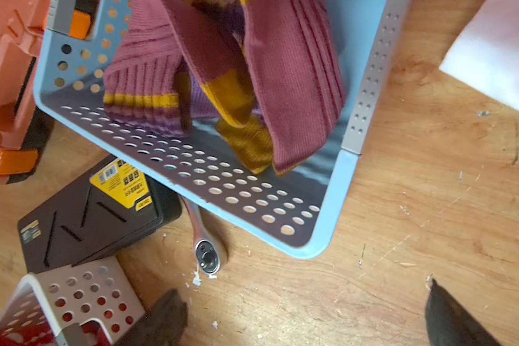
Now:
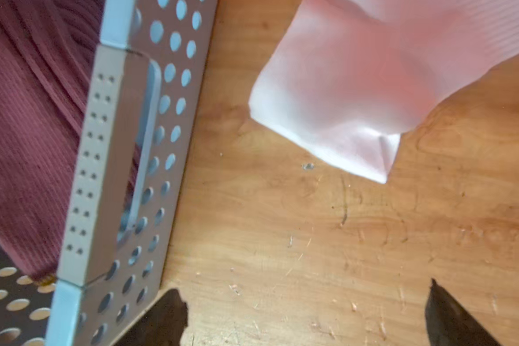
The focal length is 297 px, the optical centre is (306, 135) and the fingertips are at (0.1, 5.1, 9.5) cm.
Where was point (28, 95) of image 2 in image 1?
[296, 38]
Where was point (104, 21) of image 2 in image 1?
out of view
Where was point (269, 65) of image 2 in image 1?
[471, 24]
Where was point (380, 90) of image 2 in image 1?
out of view
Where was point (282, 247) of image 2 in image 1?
[452, 179]
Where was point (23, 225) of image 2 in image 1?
[283, 127]
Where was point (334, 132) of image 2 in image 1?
out of view
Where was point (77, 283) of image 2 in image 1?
[355, 152]
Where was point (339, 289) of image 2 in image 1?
[504, 219]
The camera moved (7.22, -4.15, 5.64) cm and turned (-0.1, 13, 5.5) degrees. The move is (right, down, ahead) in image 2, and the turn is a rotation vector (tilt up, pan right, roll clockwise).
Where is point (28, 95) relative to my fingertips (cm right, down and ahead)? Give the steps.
Same point in image 1: (296, 38)
Lens distortion: small
Corrected for the turn = (296, 38) rotated by (0.1, -13, -5.5) degrees = (217, 39)
Parallax in x = 217 - 28 = 189 px
Pixels from centre = 217 - 306 = -89 px
Depth = (focal length * move right - pixels from centre * move ahead) / parallax = (297 * 7.22 - (-89) * 5.64) / 189 = (2144.34 - (-501.96)) / 189 = 2646.3 / 189 = 14.0 cm
Right of the camera = (x - centre x) * depth / focal length = (28 - 306) * 14.0 / 297 = -13.1 cm
Down from the camera = (y - centre y) * depth / focal length = (95 - 135) * 14.0 / 297 = -1.9 cm
Offset = (right, down, depth) - fingertips = (-13.1, -1.9, 14.0) - (0.1, 5.1, 9.5) = (-13.2, -7.0, 4.5) cm
Between the fingers? no
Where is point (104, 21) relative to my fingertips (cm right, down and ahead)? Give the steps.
Same point in image 1: out of view, so can't triangulate
Depth by eye ~ 10.2 cm
Right of the camera ~ -6.9 cm
Down from the camera ~ -3.6 cm
Offset = (right, down, depth) - fingertips = (-6.9, -3.6, 10.2) - (0.1, 5.1, 9.5) = (-7.0, -8.7, 0.7) cm
Between the fingers? no
